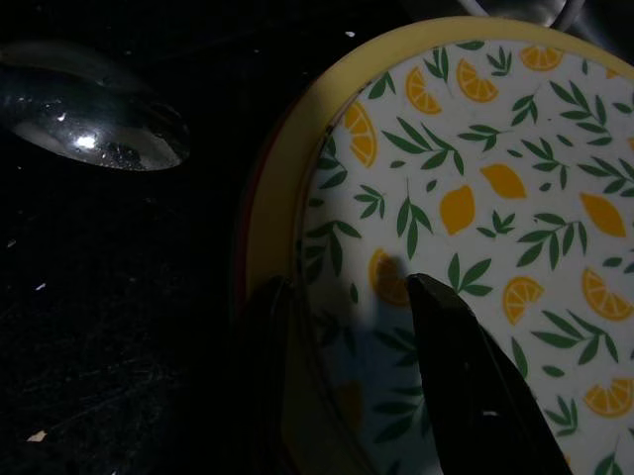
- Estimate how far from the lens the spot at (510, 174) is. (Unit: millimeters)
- It's about 143 mm away.
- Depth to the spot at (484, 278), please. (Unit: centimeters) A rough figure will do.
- It's about 13 cm away.
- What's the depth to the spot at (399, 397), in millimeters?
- I'd estimate 105 mm.
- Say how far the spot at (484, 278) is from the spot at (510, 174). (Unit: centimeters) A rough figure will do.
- Somewhere around 4 cm.
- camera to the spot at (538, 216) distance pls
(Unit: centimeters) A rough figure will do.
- That's 14 cm.
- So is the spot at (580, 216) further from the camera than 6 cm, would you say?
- yes
